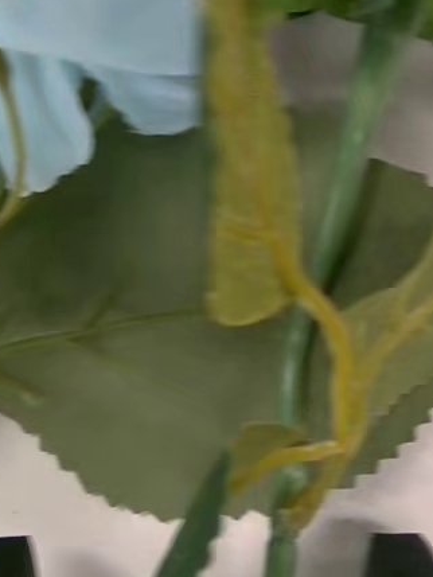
pixel 320,526 to the wide leaf at pixel 100,354 dist	6 cm
less depth (pixel 402,569 vs pixel 31,443)	pixel 402,569
est. distance pixel 136,184 to pixel 71,105	4 cm
camera range to pixel 432,429	10 cm
depth at the wide leaf at pixel 100,354	11 cm
pixel 73,232 distance to camera	11 cm
camera distance difference pixel 320,526 vs pixel 71,105	4 cm
true distance pixel 31,443 to pixel 432,429	8 cm
